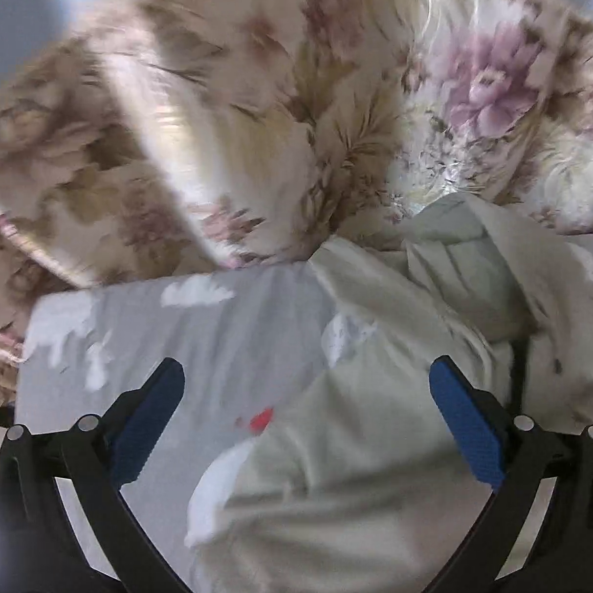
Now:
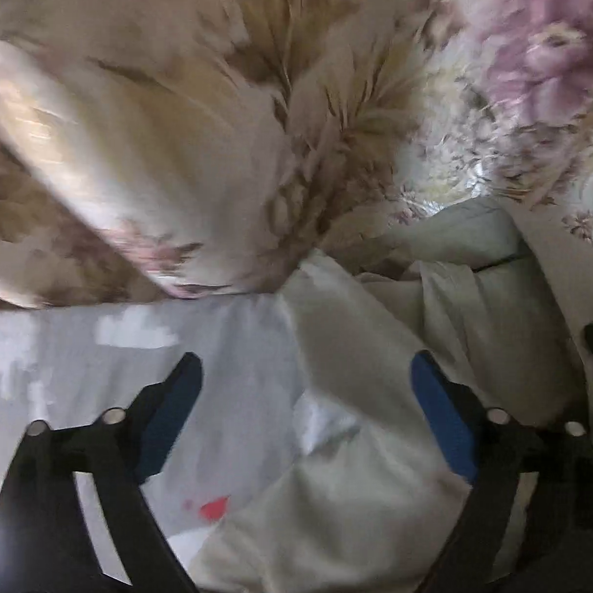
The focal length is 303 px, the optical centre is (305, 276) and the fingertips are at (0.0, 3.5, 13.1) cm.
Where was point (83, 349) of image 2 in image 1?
[146, 312]
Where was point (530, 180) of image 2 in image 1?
[484, 179]
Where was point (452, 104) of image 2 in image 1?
[424, 130]
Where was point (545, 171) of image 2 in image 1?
[494, 172]
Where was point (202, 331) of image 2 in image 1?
[254, 286]
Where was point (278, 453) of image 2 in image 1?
[312, 366]
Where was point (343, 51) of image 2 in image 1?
[348, 97]
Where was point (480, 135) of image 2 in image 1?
[444, 150]
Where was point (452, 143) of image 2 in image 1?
[426, 157]
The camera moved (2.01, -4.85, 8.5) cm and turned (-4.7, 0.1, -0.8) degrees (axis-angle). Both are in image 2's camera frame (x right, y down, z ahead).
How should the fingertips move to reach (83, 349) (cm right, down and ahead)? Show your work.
Same point in image 1: (146, 312)
Lens distortion: too large to triangulate
Estimated depth ~ 19.1 cm
Right of the camera ~ -17.9 cm
Down from the camera ~ 5.9 cm
Offset = (right, down, depth) - fingertips = (-17.9, 5.9, 19.1) - (0.0, 3.5, 13.1) = (-17.9, 2.4, 6.0) cm
Would closing now pinch that exact spot? no
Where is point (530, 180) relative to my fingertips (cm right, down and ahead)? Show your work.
Same point in image 1: (484, 179)
Lens distortion: too large to triangulate
Estimated depth ~ 16.7 cm
Right of the camera ~ 16.4 cm
Down from the camera ~ -7.0 cm
Offset = (right, down, depth) - fingertips = (16.4, -7.0, 16.7) - (0.0, 3.5, 13.1) = (16.4, -10.5, 3.6) cm
Would closing now pinch that exact spot? no
